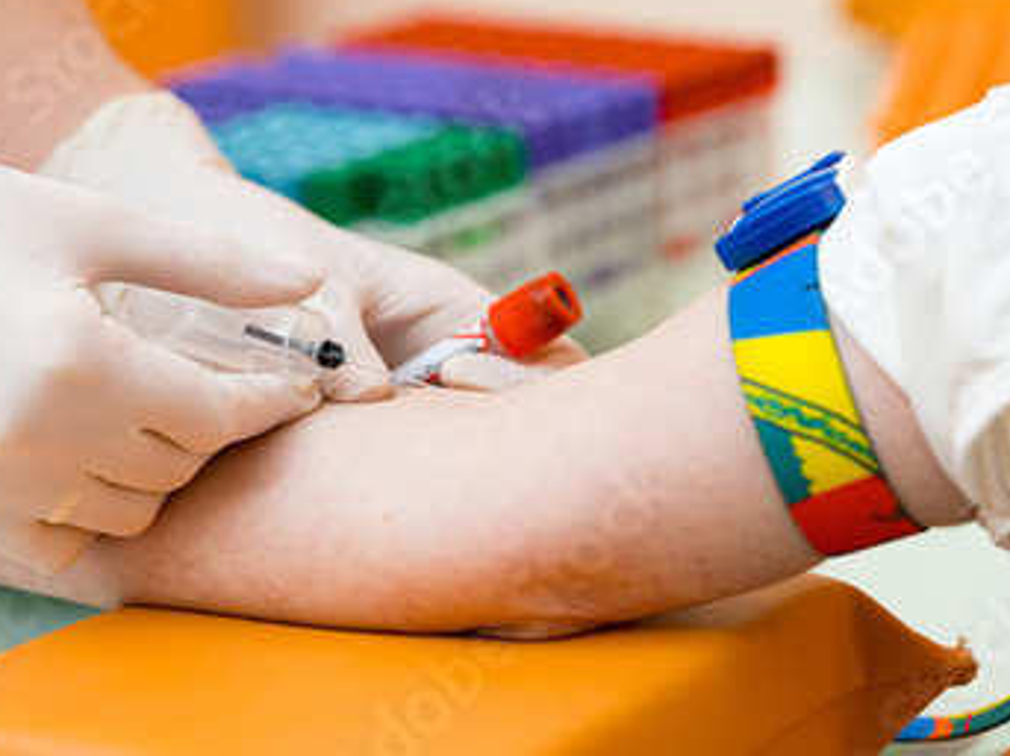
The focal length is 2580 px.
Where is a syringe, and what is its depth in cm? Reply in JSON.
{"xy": [237, 333], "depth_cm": 74.6}
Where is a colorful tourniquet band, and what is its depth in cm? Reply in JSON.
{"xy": [837, 442], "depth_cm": 64.4}
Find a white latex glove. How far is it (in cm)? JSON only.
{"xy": [248, 210], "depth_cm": 85.0}
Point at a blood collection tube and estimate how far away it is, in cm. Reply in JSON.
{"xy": [505, 327], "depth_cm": 78.2}
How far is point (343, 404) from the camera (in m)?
0.76
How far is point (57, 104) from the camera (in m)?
0.91
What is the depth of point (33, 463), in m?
0.71
